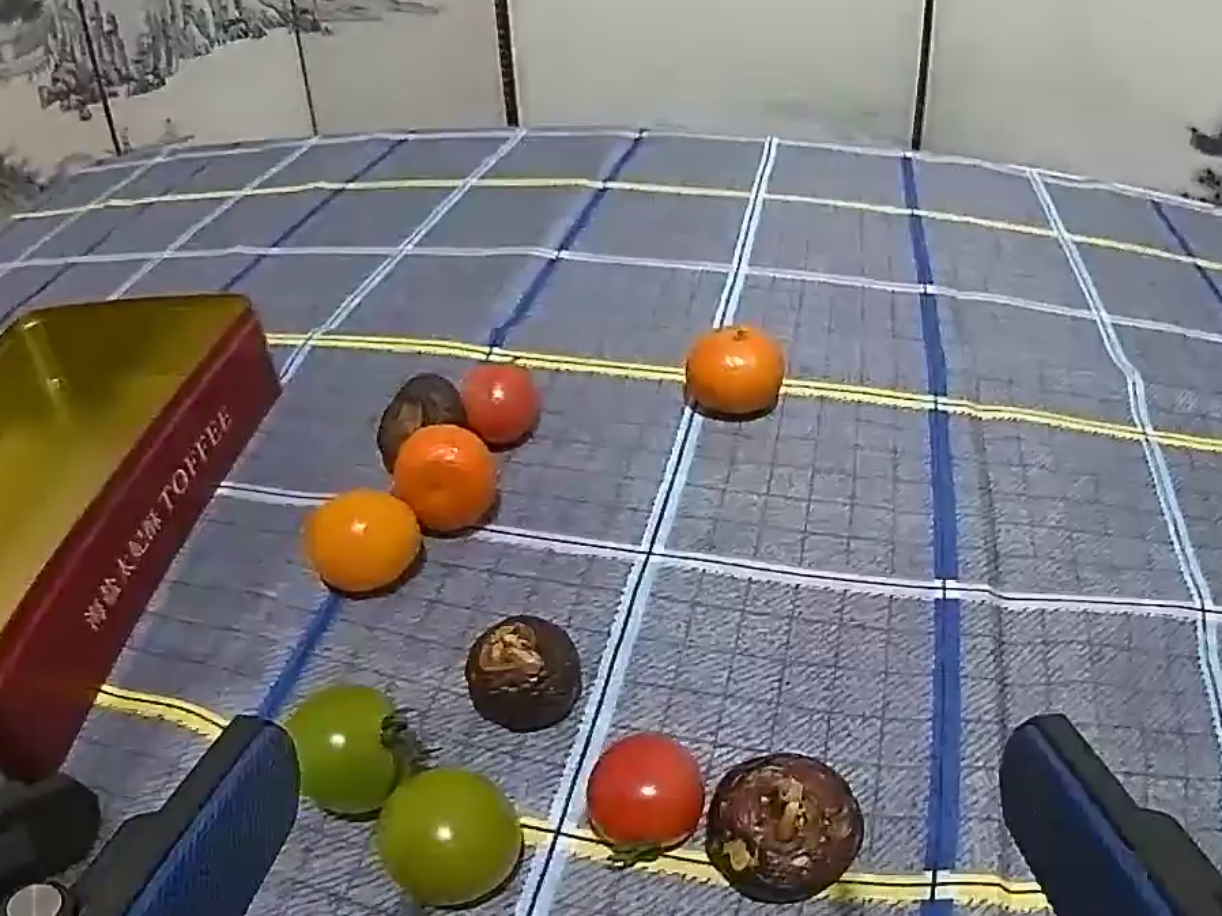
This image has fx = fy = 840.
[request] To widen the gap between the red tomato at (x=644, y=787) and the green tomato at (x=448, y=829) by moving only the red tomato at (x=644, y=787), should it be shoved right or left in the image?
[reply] Right
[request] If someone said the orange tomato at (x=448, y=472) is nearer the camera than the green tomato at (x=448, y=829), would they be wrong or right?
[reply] Wrong
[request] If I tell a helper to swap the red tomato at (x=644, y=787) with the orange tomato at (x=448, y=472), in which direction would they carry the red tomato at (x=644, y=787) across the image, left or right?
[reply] Left
